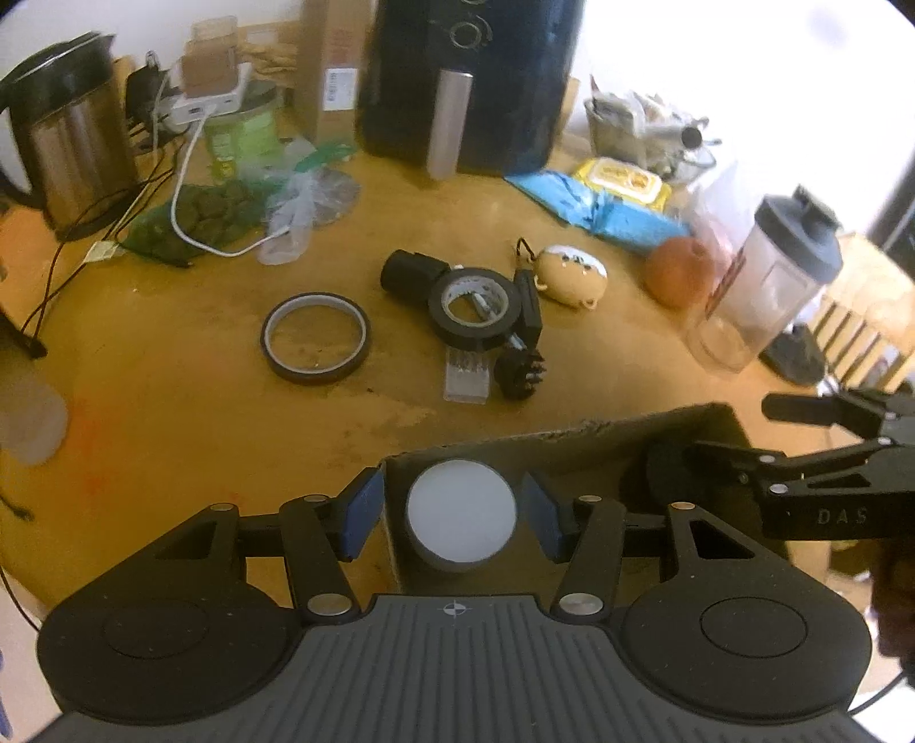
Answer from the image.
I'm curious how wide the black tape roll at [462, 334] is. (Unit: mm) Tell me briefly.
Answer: Maybe 70 millimetres.
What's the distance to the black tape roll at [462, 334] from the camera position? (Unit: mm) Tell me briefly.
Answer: About 310 millimetres from the camera.
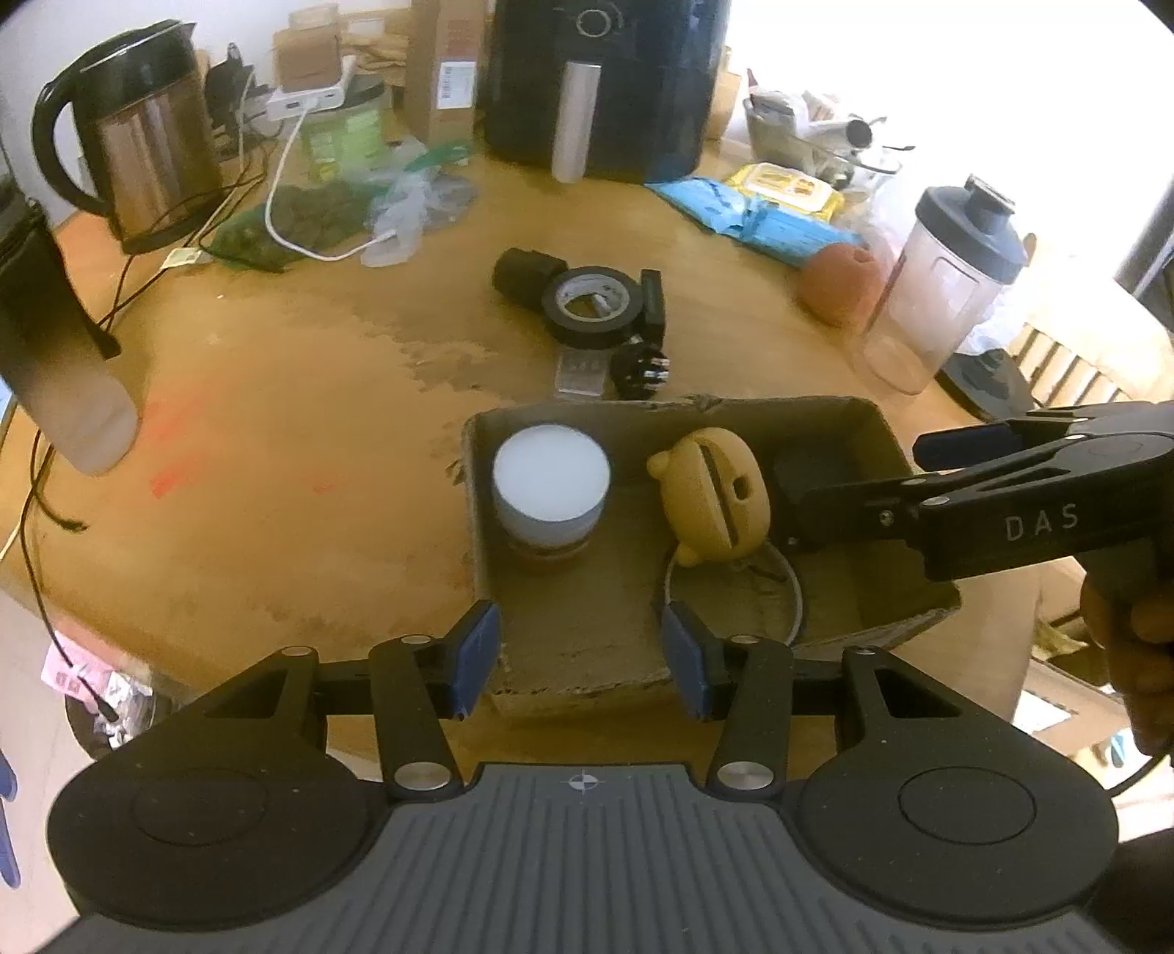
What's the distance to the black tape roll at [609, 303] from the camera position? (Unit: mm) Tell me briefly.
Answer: About 396 millimetres from the camera.
